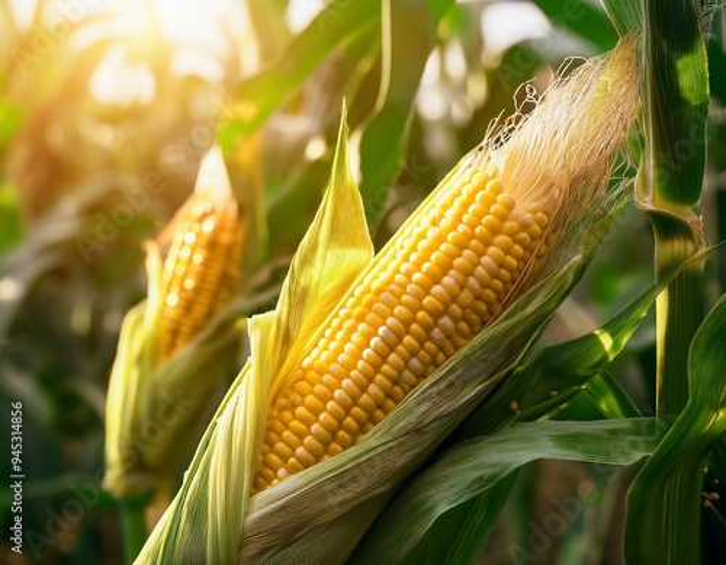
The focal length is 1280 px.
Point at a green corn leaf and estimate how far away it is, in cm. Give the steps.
Location: (495, 468)
Endpoints: (353, 561), (652, 419)
Size in pixels = sqrt((652 - 353)^2 + (561 - 419)^2) = 331 px
True size: about 13.0 cm
Depth = focal length * true size / size in pixels = 1280 * 13.0 / 331 = 50.3 cm
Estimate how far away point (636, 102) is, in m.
0.518
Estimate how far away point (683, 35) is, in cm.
50.5
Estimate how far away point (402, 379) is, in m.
0.511
